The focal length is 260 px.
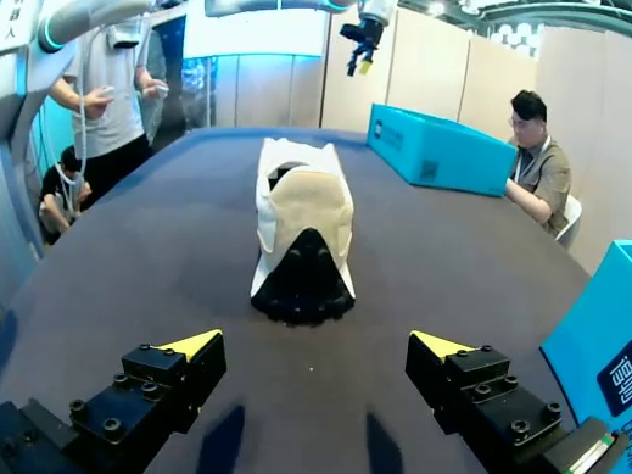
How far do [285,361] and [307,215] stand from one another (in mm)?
110

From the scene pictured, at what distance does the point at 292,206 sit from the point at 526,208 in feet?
3.771

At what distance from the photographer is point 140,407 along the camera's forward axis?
47mm

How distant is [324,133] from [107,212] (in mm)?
761

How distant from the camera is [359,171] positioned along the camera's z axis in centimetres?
55.0

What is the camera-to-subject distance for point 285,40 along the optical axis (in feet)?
4.855

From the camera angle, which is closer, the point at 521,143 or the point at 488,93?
the point at 521,143

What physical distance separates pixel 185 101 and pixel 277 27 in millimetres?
1026

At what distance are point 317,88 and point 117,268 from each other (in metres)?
1.993

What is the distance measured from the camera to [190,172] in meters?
0.489

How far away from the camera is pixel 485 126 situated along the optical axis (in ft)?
6.816

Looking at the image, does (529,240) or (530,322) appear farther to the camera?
(529,240)

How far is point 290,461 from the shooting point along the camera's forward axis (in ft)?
0.368

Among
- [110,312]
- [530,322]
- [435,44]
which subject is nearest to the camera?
[110,312]

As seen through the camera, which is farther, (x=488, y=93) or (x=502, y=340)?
(x=488, y=93)

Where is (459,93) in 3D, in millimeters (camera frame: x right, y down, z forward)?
(1447, -1462, 2000)

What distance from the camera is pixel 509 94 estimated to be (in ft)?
5.826

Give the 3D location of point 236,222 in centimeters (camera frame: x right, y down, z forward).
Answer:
(-10.7, -2.0, 33.6)

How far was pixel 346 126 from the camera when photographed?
6.710 feet

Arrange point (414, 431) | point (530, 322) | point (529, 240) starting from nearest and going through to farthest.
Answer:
1. point (414, 431)
2. point (530, 322)
3. point (529, 240)

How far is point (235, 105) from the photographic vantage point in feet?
6.191

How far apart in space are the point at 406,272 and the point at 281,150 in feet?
0.623

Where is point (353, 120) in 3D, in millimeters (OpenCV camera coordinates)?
(324, -1009, 2036)
